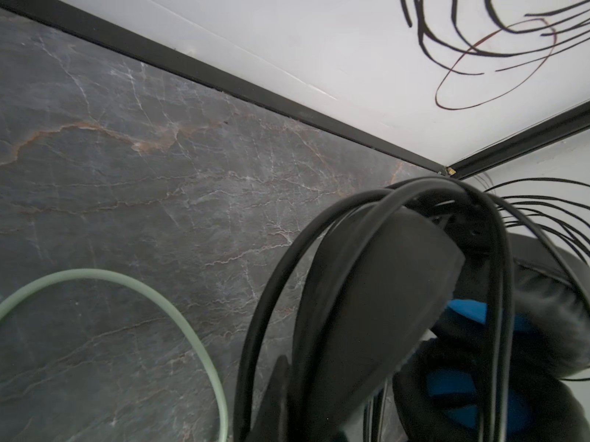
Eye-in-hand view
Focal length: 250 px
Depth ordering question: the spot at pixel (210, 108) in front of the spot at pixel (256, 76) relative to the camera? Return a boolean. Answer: true
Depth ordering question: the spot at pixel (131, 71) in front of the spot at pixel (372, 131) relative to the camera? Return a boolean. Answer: true
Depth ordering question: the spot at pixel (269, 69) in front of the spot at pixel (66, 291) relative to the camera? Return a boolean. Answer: false
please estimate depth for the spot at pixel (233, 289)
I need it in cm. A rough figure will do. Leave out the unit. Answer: 16
